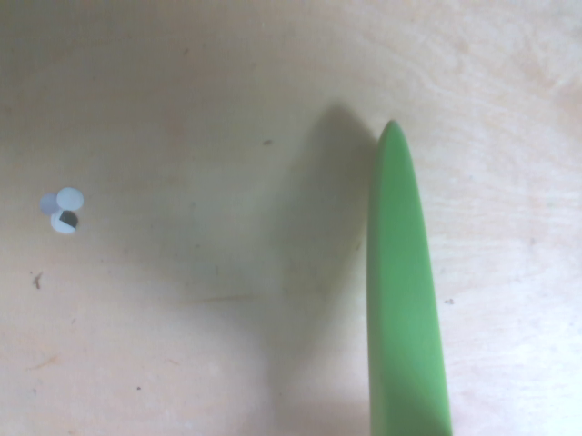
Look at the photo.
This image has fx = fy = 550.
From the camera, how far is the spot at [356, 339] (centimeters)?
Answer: 19.6
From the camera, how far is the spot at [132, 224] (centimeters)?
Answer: 19.2
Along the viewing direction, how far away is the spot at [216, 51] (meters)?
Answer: 0.189
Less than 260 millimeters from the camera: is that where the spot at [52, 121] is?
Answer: Yes
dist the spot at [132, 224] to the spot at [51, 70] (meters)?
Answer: 0.059
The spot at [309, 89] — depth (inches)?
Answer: 7.5
